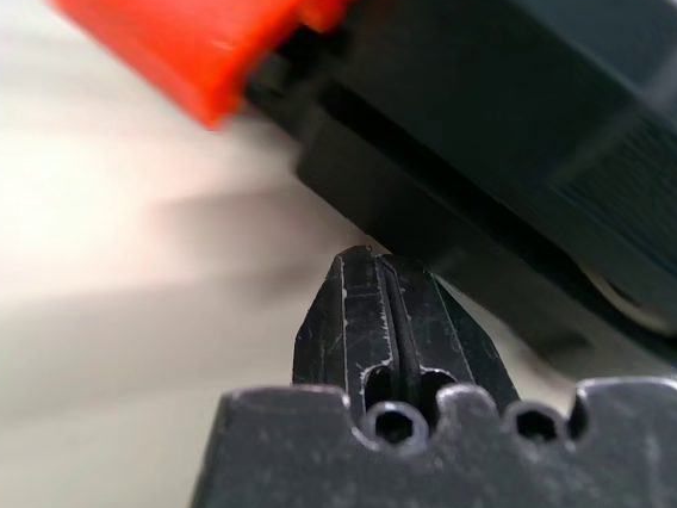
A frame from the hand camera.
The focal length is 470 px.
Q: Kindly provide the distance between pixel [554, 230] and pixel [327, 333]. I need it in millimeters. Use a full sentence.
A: The 3D distance between pixel [554, 230] and pixel [327, 333] comes to 39 mm.
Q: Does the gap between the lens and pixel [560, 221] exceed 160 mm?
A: no
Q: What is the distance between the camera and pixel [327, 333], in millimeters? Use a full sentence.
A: The distance from the camera to pixel [327, 333] is 68 mm.
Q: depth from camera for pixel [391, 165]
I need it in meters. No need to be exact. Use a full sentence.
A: The camera sees pixel [391, 165] at a depth of 0.08 m.
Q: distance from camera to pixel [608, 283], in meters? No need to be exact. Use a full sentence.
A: Relative to the camera, pixel [608, 283] sits at a depth of 0.07 m.
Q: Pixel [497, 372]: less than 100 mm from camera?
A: yes
